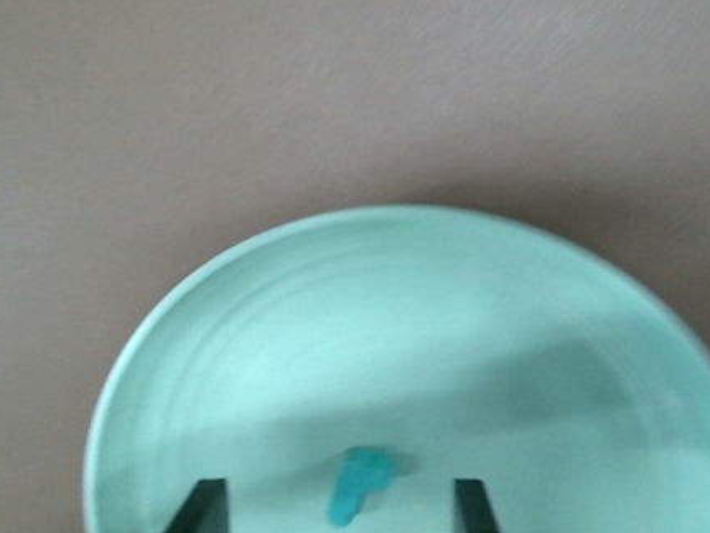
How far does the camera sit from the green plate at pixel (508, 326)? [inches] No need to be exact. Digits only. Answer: 7
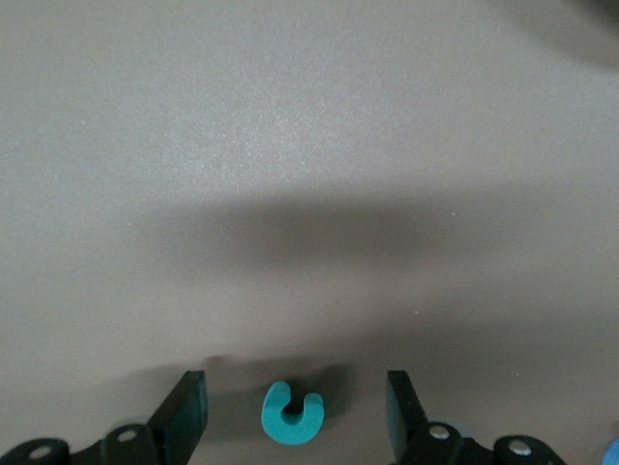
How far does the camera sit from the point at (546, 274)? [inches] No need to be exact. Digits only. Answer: 6
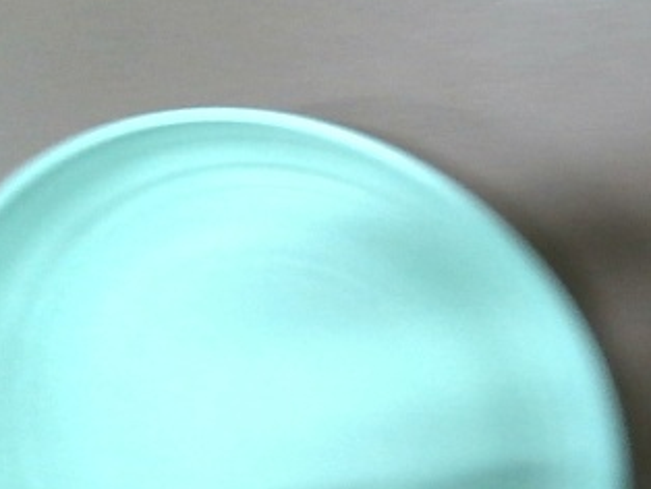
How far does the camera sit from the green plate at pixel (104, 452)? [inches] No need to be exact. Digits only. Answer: 10
